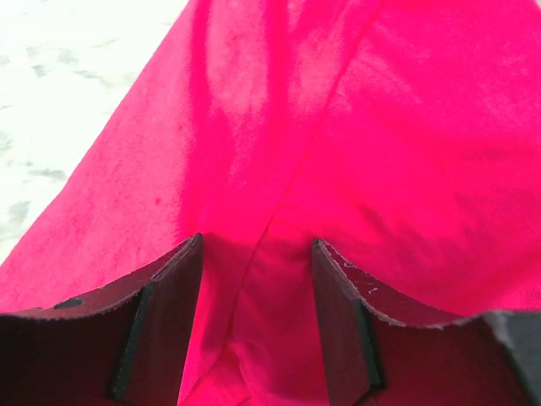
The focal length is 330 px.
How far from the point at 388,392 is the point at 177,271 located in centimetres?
7.3

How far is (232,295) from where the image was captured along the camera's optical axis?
0.147 m

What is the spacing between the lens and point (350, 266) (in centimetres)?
10.8

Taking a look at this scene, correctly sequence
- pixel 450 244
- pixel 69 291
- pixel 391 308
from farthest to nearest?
pixel 69 291 → pixel 450 244 → pixel 391 308

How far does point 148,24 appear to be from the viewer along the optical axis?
16.5 cm

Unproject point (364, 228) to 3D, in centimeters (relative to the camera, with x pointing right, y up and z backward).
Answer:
(4.0, -1.0, -14.0)

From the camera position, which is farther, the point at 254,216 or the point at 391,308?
the point at 254,216

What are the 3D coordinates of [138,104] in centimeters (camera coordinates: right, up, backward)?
(-6.3, 4.9, -15.9)

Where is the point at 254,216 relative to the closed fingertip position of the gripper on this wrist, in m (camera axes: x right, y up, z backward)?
(0.000, 0.013, 0.005)

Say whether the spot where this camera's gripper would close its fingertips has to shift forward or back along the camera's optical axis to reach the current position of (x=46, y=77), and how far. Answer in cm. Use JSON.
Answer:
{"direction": "forward", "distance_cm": 2.0}

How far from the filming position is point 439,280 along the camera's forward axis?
135 mm

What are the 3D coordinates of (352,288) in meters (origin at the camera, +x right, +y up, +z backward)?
(0.022, -0.022, -0.088)

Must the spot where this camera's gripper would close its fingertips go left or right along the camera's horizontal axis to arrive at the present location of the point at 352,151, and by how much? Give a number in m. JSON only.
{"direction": "right", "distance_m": 0.041}

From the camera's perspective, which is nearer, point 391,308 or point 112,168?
point 391,308

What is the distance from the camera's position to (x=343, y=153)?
0.141m

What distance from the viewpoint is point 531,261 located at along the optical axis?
0.129 meters

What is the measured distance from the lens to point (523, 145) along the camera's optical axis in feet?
0.432

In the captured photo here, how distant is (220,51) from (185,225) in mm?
81

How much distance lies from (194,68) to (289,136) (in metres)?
0.055

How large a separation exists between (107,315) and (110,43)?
0.503 ft

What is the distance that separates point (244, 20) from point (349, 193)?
0.300 feet

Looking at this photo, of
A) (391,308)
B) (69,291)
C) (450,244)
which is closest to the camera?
(391,308)

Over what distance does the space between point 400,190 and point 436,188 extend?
0.61 inches

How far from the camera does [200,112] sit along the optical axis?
0.150m

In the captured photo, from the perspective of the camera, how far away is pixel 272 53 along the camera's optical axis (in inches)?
5.79

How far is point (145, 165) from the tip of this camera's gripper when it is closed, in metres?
0.064

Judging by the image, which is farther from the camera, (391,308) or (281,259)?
(281,259)
